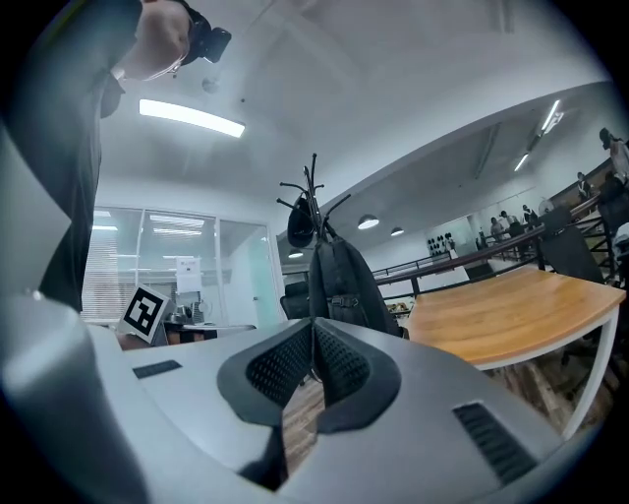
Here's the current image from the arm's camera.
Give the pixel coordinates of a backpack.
column 342, row 280
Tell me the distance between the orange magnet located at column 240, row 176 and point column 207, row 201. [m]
Not in the image.
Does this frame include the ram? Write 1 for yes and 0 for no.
0
